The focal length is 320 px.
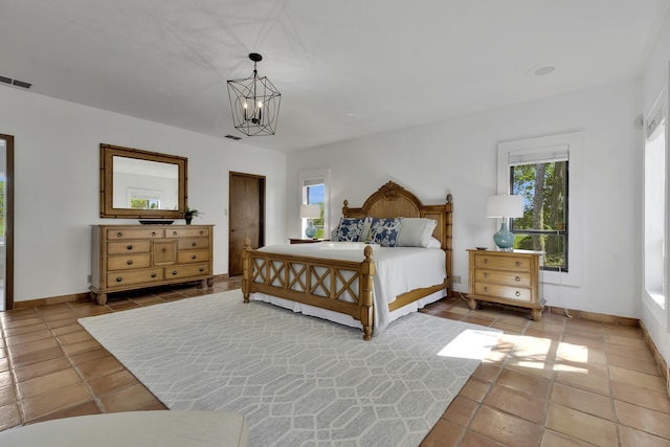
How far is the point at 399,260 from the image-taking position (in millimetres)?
3332

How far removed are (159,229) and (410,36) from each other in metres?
4.01

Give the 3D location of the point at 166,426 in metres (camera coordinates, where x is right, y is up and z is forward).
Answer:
(-0.46, -0.56, 0.86)

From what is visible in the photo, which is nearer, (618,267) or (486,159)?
(618,267)

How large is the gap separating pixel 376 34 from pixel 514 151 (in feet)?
8.21

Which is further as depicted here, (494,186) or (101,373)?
(494,186)

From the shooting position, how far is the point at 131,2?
7.26 feet

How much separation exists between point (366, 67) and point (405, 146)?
6.96 feet

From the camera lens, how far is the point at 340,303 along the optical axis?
316cm

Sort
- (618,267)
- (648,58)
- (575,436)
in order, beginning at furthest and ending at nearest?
(618,267) → (648,58) → (575,436)

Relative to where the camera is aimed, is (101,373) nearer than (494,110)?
Yes

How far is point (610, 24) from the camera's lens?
241cm

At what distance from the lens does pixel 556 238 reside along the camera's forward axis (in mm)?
3811

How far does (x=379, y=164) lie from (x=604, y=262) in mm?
3241

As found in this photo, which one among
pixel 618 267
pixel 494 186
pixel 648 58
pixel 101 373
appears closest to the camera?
pixel 101 373

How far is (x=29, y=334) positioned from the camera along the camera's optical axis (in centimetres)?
297

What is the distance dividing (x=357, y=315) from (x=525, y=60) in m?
2.86

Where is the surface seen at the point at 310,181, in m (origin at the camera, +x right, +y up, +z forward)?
(-0.50, 0.86, 6.46)

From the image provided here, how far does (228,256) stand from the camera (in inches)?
235

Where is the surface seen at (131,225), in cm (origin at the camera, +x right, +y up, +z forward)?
(-279, -3, 433)

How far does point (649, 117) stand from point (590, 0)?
1327 millimetres

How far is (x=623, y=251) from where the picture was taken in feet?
11.0

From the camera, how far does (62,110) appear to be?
4078 mm
